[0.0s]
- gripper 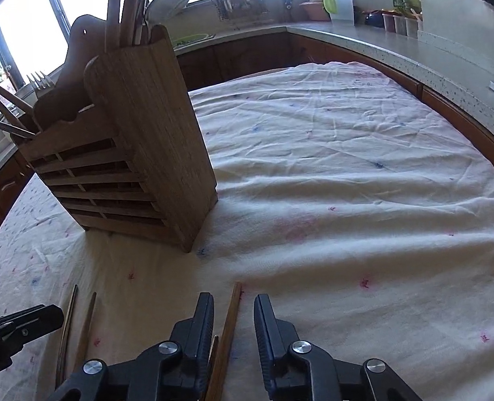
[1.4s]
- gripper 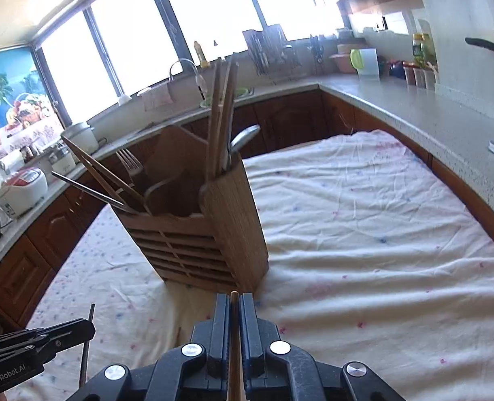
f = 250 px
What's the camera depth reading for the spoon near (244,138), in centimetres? About 21.3 centimetres.
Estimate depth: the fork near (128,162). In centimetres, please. About 28.5 centimetres.
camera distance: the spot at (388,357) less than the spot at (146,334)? Yes.
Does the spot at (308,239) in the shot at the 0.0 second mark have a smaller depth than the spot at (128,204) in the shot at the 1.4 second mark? Yes.
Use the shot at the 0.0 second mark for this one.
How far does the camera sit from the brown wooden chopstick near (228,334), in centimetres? About 11.8 centimetres.
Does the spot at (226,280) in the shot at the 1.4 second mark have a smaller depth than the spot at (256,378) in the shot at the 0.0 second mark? No.
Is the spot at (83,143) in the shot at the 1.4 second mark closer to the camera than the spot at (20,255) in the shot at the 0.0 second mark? No.
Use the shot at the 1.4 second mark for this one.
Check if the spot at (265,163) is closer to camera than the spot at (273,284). No.
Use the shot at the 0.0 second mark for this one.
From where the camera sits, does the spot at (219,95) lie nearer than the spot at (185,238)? No.
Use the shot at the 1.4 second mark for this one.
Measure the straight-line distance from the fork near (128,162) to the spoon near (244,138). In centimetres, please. About 16.1 centimetres.
